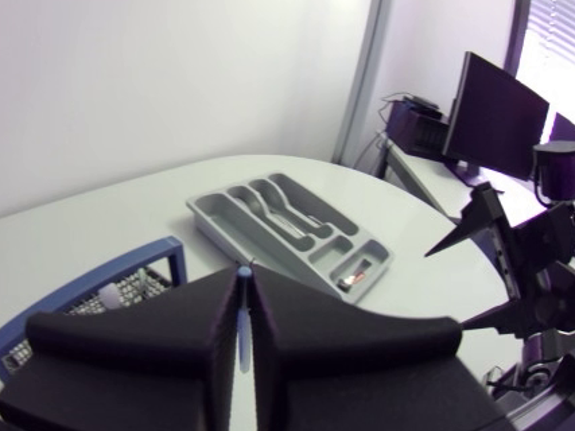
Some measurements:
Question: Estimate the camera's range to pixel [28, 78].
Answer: 37.7 cm

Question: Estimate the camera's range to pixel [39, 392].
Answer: 2.8 cm

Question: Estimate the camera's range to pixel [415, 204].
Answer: 93.3 cm

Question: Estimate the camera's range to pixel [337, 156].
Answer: 106.4 cm

